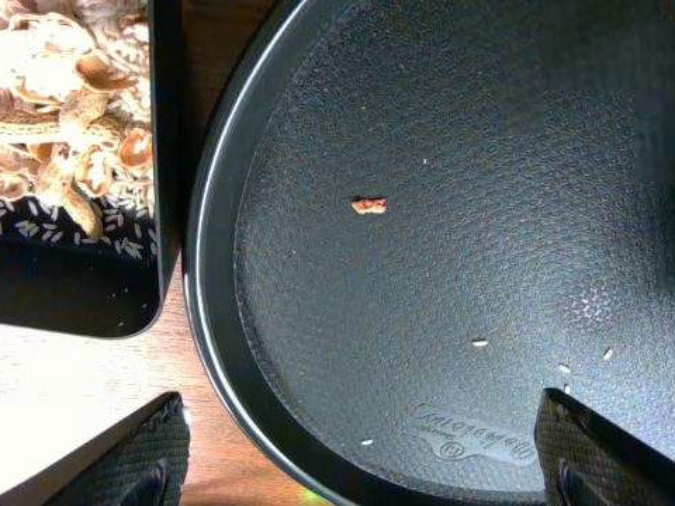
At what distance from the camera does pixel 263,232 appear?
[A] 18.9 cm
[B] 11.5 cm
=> A
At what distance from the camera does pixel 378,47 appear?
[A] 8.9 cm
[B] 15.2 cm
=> B
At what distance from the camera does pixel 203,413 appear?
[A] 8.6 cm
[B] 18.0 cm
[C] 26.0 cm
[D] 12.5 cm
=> C
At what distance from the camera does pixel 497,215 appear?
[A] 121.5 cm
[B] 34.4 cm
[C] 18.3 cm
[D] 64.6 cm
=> C
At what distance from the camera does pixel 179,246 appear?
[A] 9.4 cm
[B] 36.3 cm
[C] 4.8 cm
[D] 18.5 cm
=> D
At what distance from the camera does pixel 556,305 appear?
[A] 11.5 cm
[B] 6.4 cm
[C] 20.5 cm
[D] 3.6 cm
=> C
